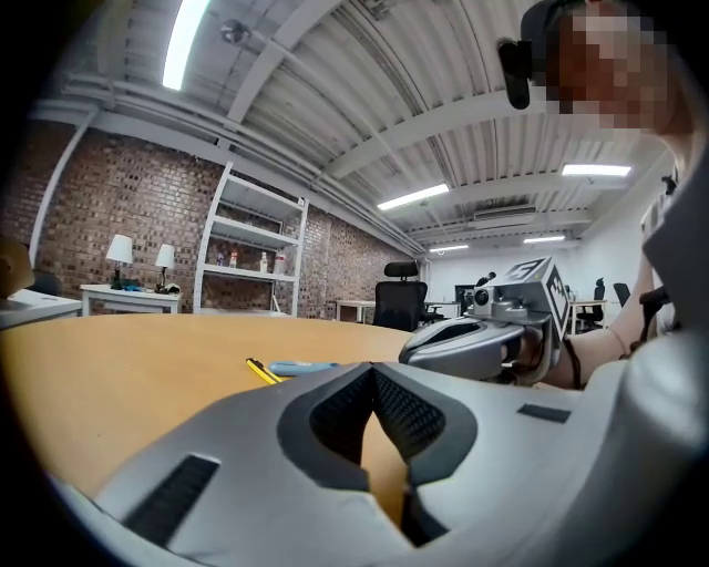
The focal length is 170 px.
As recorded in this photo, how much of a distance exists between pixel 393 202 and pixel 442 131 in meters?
1.282

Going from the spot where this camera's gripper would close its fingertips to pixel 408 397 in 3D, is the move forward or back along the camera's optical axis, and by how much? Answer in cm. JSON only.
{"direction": "back", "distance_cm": 3.7}

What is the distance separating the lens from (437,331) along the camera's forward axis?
0.155m

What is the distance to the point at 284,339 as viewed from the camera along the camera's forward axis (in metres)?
0.375

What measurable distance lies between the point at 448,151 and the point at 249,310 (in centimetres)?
332.9

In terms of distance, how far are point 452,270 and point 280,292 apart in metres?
4.656

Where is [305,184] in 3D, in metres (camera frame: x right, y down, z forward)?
(-1.049, -1.545, 2.469)

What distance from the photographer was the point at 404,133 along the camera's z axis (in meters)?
1.537

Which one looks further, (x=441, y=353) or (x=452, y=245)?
(x=452, y=245)

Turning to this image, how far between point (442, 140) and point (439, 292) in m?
4.153

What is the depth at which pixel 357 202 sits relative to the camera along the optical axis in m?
2.991

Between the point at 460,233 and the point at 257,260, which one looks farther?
the point at 460,233

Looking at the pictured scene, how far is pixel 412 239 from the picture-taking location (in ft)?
15.312

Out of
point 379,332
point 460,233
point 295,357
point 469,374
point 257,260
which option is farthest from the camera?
point 460,233

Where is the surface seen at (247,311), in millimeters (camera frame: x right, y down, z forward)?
(-1318, 383, 1568)

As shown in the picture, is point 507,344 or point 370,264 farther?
point 370,264

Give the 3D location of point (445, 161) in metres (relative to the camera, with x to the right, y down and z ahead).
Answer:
(1.172, -1.754, 2.086)

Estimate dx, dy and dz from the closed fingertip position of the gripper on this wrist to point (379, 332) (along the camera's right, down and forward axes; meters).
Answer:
(0.028, 0.127, 0.408)

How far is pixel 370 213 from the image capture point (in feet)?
10.915

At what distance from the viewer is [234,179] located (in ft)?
3.788

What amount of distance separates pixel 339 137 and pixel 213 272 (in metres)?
2.285

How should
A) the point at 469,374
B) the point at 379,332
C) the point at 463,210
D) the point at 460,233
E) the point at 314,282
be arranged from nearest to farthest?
the point at 469,374
the point at 379,332
the point at 314,282
the point at 463,210
the point at 460,233

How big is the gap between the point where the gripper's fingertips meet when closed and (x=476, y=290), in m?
0.143

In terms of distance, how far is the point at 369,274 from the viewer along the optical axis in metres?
3.861

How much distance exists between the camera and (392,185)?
2.842m

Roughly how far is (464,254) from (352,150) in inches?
167.57

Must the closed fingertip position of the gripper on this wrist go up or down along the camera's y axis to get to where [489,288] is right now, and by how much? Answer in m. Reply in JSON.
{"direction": "up", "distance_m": 0.040}
